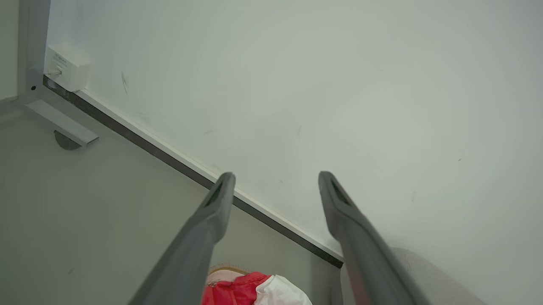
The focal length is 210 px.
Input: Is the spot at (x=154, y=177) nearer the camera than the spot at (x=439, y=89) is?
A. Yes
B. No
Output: B
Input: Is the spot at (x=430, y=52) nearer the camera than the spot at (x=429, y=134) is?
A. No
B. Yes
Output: B
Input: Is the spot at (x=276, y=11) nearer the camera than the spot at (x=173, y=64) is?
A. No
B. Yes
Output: B
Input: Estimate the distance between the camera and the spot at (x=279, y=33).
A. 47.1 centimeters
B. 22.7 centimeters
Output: A
